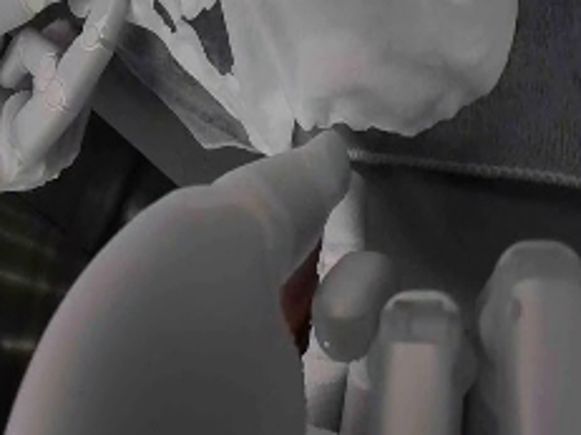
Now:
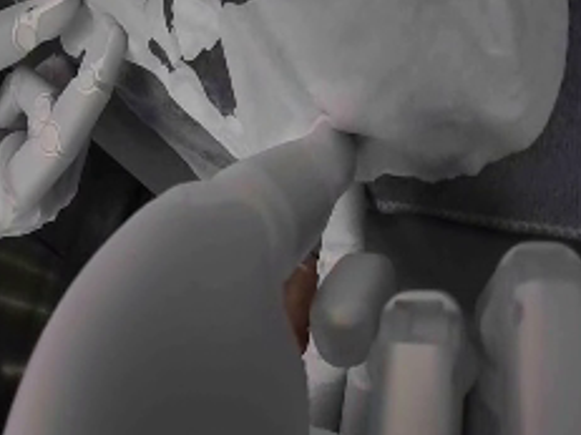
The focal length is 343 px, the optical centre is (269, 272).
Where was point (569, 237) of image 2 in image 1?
[538, 181]
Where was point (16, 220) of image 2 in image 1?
[21, 173]
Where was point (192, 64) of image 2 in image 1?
[193, 23]
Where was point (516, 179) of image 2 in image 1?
[486, 122]
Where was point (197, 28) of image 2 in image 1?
out of view
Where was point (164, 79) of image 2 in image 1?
[166, 39]
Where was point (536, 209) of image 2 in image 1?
[507, 152]
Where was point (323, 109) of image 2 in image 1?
[311, 62]
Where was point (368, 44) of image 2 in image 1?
out of view
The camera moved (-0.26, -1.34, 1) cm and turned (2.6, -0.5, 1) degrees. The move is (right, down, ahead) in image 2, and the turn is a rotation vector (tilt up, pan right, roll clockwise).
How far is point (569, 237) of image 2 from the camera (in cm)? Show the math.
In image 1: (538, 181)
Lens distortion: too large to triangulate
Estimated depth: about 8.0 cm
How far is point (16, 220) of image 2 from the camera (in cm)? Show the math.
In image 1: (21, 173)
Lens distortion: too large to triangulate
Estimated depth: about 17.9 cm
